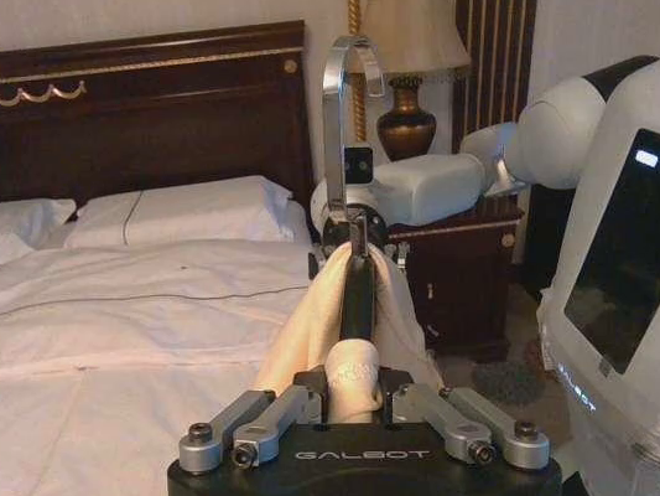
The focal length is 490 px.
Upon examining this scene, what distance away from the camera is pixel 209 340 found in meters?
1.026

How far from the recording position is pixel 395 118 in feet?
5.697

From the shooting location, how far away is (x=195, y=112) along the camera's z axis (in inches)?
72.53

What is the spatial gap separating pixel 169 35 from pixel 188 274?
1.000 m

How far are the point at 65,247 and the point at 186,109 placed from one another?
67.7 centimetres

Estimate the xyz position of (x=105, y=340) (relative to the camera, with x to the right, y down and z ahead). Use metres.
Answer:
(-0.478, 0.197, 1.024)

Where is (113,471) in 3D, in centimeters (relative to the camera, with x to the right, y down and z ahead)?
(-34.2, 35.3, 74.7)

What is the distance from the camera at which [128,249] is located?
4.520ft

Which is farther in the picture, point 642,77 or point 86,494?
point 86,494

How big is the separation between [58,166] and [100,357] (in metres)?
1.175

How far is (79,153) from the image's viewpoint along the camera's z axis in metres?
1.862

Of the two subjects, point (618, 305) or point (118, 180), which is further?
point (118, 180)

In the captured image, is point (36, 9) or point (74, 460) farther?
point (36, 9)

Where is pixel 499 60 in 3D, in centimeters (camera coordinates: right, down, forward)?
(65.7, -72.6, 193.3)

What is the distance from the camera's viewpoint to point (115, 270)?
4.069 feet

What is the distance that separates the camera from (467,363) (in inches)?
73.05

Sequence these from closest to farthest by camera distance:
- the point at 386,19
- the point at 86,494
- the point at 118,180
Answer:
the point at 86,494, the point at 386,19, the point at 118,180

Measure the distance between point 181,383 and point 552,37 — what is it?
1861 mm

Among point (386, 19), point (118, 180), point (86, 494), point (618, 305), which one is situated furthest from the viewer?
point (118, 180)

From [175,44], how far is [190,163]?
42.7 centimetres

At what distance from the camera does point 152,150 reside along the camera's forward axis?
188.5 centimetres

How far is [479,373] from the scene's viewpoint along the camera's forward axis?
5.926ft

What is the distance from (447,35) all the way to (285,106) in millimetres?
633
